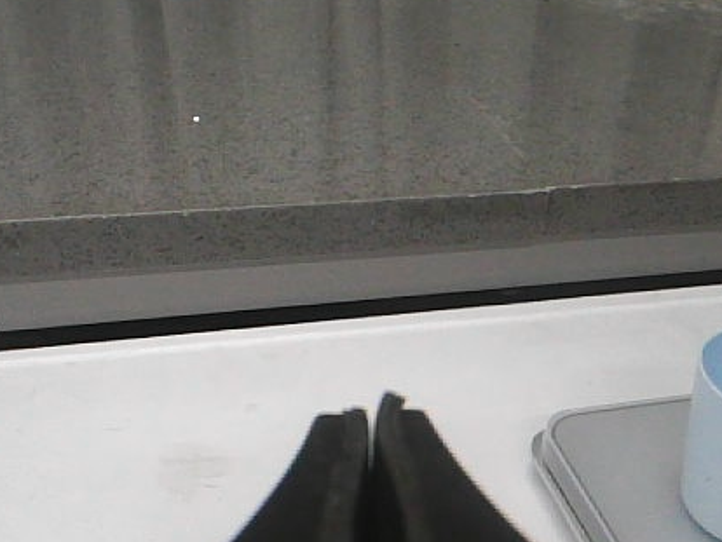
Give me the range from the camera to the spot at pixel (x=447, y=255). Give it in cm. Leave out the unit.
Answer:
60.5
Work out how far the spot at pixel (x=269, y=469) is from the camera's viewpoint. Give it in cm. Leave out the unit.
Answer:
48.1
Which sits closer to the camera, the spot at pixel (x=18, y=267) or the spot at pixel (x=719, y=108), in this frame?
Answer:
spot at pixel (x=18, y=267)
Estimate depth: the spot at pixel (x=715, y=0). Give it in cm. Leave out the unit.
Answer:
106.9
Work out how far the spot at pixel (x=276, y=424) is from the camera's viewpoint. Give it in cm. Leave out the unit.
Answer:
51.2
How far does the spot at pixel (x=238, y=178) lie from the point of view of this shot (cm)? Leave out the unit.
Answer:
57.8
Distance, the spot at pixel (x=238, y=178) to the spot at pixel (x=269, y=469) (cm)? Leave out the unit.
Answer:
20.2
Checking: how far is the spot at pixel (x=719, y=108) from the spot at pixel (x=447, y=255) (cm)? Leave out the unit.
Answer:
30.0
